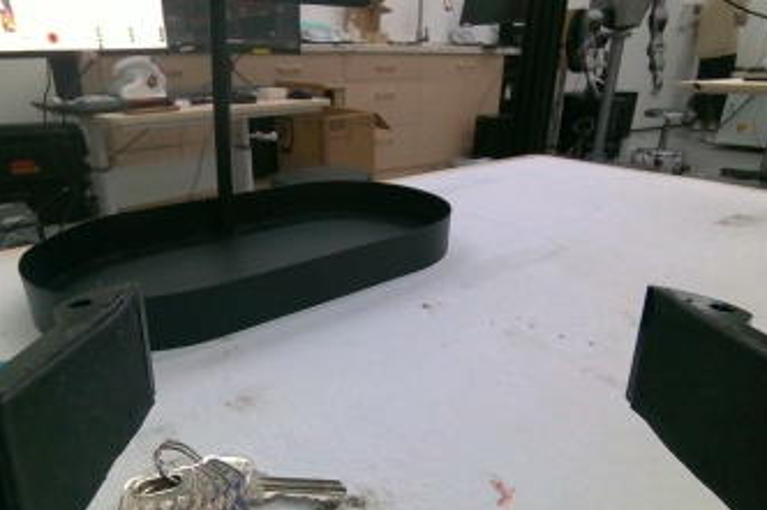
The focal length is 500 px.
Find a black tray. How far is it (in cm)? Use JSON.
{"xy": [324, 238], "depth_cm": 40.1}
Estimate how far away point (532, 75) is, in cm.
160.3
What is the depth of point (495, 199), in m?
0.53
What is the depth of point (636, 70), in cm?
403.4
